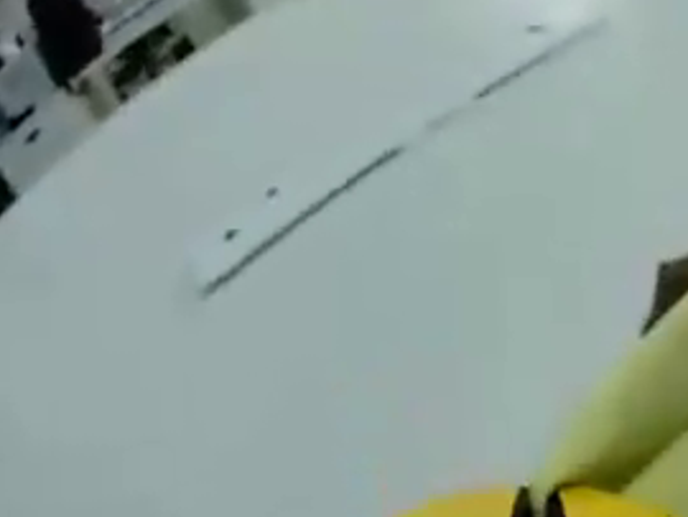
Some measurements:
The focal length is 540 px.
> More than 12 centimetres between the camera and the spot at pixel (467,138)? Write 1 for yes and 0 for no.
1
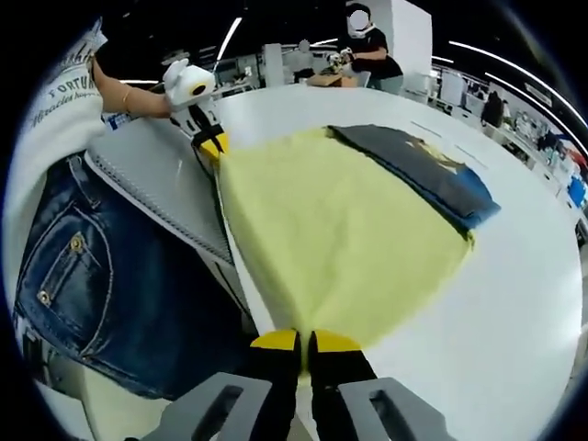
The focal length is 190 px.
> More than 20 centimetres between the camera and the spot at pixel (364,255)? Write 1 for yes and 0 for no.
0
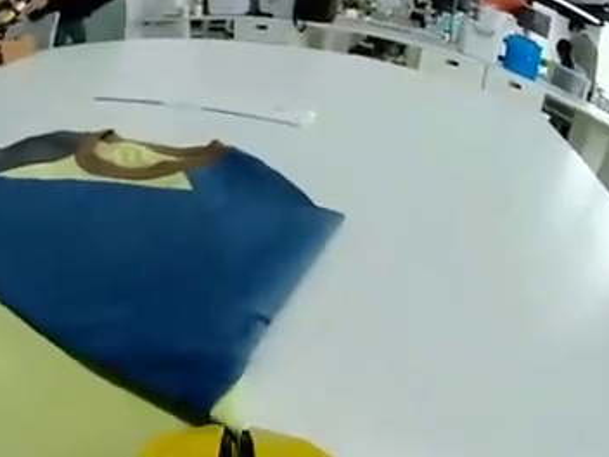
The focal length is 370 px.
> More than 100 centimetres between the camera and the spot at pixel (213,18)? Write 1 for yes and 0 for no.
1
